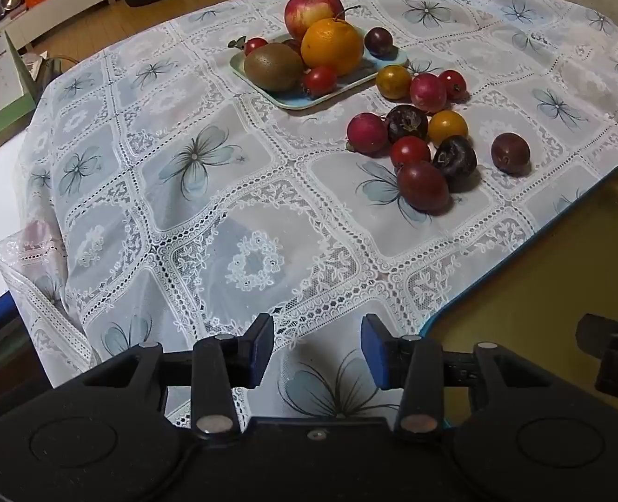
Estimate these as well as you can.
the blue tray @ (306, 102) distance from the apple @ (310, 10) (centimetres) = 12.7
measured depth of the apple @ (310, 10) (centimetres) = 33.1
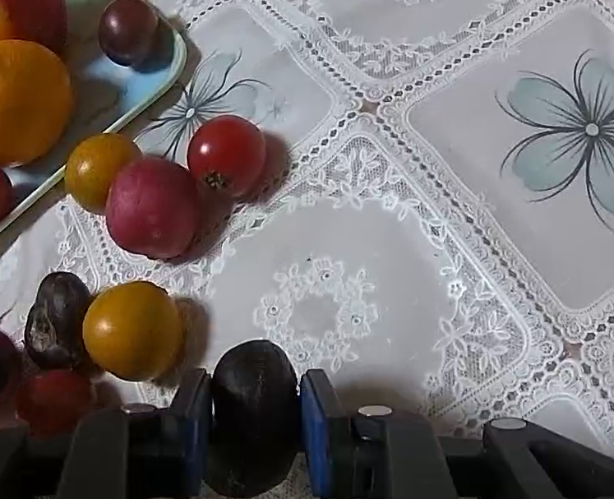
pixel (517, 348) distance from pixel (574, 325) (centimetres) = 2.2
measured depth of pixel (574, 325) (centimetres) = 19.3
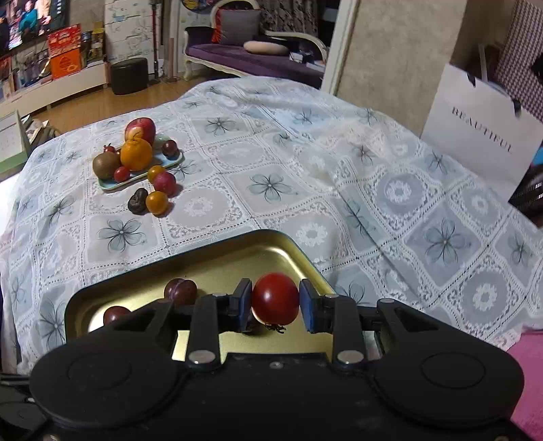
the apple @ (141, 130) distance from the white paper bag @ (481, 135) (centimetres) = 78.1
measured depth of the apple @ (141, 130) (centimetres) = 45.2
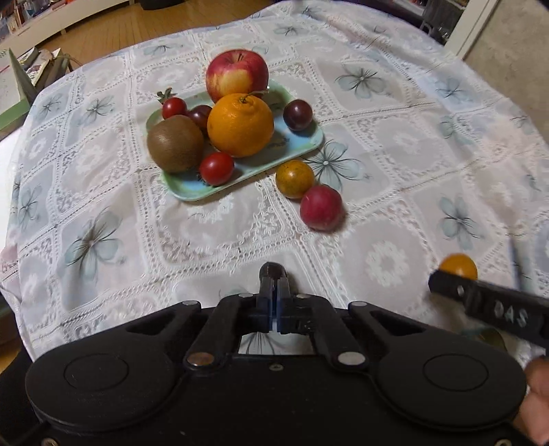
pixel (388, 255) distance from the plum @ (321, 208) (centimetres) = 8.4
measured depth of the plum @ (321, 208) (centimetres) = 22.3
